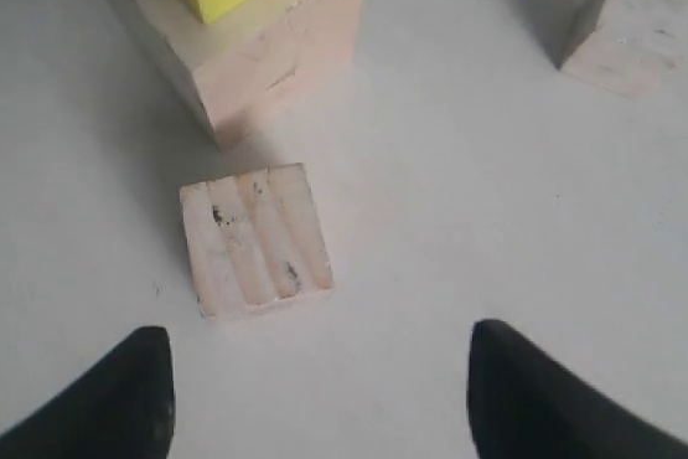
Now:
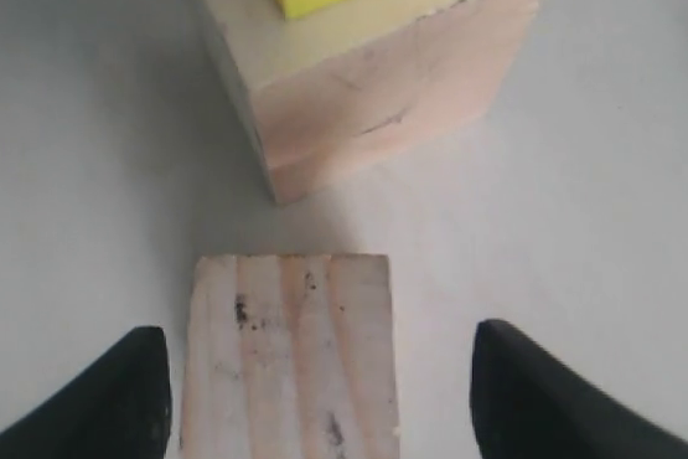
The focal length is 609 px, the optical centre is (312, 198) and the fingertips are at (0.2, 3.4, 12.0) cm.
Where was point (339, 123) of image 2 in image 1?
[252, 84]
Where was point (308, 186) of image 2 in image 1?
[240, 132]
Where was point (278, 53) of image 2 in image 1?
[203, 47]
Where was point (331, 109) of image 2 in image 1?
[245, 76]
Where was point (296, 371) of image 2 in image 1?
[260, 243]
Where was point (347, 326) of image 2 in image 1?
[286, 210]
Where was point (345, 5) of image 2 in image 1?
[239, 9]
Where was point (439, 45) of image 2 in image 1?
[305, 22]
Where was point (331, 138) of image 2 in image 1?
[249, 95]
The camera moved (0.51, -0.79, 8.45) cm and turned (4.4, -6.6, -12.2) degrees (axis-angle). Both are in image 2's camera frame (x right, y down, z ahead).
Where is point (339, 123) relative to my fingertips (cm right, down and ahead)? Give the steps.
Same point in image 1: (252, 84)
Lens distortion: small
Corrected for the turn = (252, 84) rotated by (-4.4, 6.6, 12.2) degrees = (342, 129)
Disparity in y = 129 − 123 = 6 px, too small to triangulate
Depth by eye ≈ 16.8 cm
Right of the camera = (x − centre x) × depth / focal length = (339 − 312) × 16.8 / 609 = 0.7 cm
Down from the camera = (y − centre y) × depth / focal length = (123 − 198) × 16.8 / 609 = -2.1 cm
Offset = (right, down, depth) − fingertips = (0.7, -2.1, 16.8) − (0.2, 3.4, 12.0) = (0.5, -5.5, 4.8) cm
Is that point where the fingertips would close? no
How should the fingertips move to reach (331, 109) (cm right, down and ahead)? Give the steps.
Same point in image 1: (245, 76)
Lens distortion: small, but the point shifts too little to triangulate reliably
Depth by eye ≈ 15.9 cm
Right of the camera = (x − centre x) × depth / focal length = (331 − 312) × 15.9 / 609 = 0.5 cm
Down from the camera = (y − centre y) × depth / focal length = (109 − 198) × 15.9 / 609 = -2.3 cm
Offset = (right, down, depth) − fingertips = (0.5, -2.3, 15.9) − (0.2, 3.4, 12.0) = (0.3, -5.7, 3.9) cm
Is that point where the fingertips would close? no
